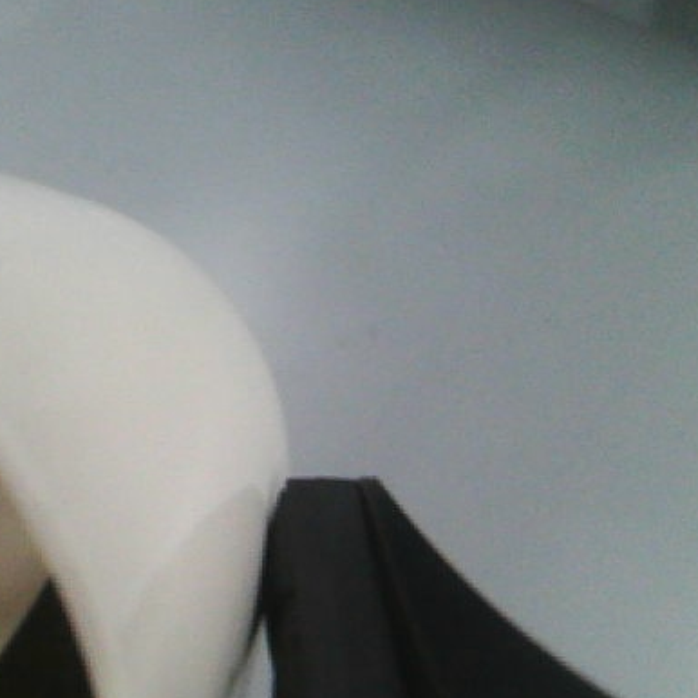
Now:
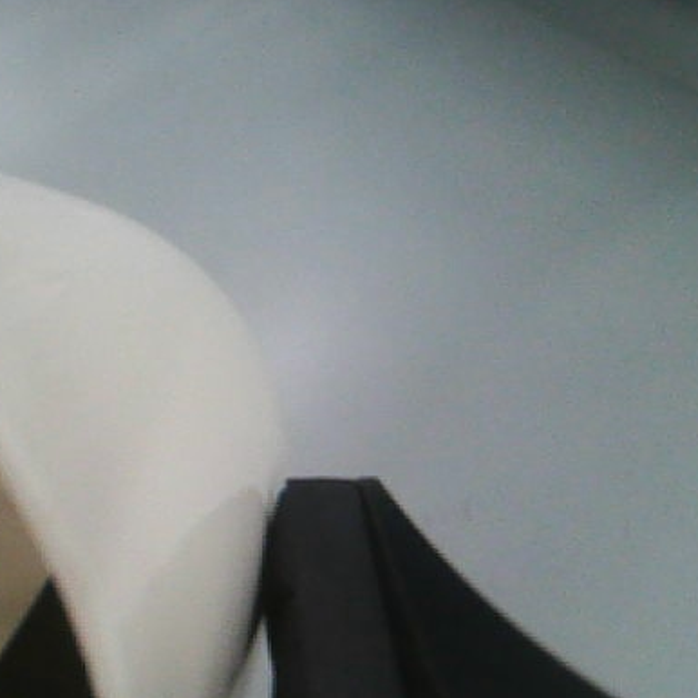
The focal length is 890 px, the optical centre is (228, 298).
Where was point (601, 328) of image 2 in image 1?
[479, 184]
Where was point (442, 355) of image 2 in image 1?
[346, 216]
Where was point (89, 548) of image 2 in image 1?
on the gripper
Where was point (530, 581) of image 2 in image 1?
[434, 381]
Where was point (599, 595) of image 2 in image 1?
[491, 386]
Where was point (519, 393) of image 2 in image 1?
[415, 240]
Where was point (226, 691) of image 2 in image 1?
on the gripper
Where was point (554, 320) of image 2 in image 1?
[440, 182]
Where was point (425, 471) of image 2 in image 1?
[340, 307]
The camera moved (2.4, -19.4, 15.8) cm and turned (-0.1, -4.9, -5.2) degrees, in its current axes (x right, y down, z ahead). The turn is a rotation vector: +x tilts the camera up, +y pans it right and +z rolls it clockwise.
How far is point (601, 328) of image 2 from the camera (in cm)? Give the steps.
Same point in image 1: (479, 184)
Lens distortion: small
Without the rotation = (479, 184) rotated by (0.1, 4.9, 5.2) degrees = (573, 207)
Parallax in y = 207 − 328 = -121 px
Pixels from centre = 207 − 298 = -91 px
Depth = (focal length × move down − pixels from centre × move ahead) ÷ parallax = (890 × (-19.4) − (-91) × 15.8) ÷ (-121) = (-17266 − (-1437.8)) ÷ (-121) = -15828.2 ÷ (-121) = 130.8 cm
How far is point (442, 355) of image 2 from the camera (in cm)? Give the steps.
Same point in image 1: (346, 216)
Lens distortion: small
Without the rotation = (346, 216) rotated by (0.1, 4.9, 5.2) degrees = (432, 228)
Parallax in y = 228 − 355 = -127 px
Pixels from centre = 228 − 298 = -70 px
Depth = (focal length × move down − pixels from centre × move ahead) ÷ parallax = (890 × (-19.4) − (-70) × 15.8) ÷ (-127) = (-17266 − (-1106)) ÷ (-127) = -16160 ÷ (-127) = 127.2 cm
